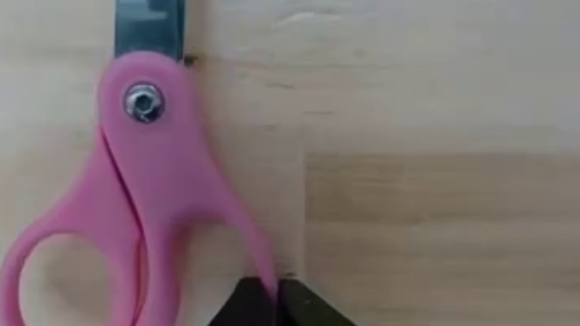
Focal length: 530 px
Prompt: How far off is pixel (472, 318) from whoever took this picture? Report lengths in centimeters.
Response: 11 centimetres

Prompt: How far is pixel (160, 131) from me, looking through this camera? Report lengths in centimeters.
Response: 9 centimetres

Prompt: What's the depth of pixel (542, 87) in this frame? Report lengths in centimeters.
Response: 10 centimetres

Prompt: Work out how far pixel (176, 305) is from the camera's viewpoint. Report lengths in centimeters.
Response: 10 centimetres

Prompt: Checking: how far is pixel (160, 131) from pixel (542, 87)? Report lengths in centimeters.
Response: 7 centimetres

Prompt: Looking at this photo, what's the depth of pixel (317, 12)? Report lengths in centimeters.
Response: 10 centimetres

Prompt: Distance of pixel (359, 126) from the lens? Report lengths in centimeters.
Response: 10 centimetres

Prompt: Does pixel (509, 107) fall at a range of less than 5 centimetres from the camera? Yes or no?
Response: No

